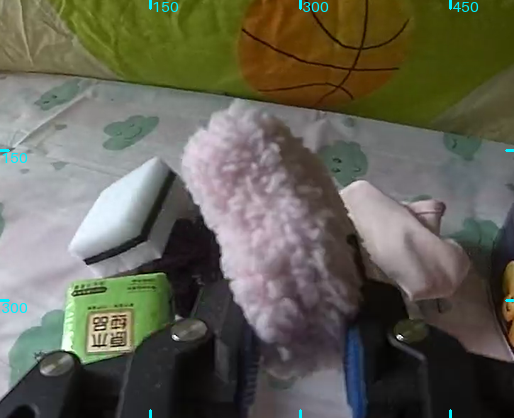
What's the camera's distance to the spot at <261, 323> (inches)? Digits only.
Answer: 3.4
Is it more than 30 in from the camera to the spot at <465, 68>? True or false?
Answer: False
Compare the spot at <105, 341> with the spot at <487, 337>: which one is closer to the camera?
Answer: spot at <105, 341>
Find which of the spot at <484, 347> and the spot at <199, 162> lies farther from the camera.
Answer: spot at <484, 347>
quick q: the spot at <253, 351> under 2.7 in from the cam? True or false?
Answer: False
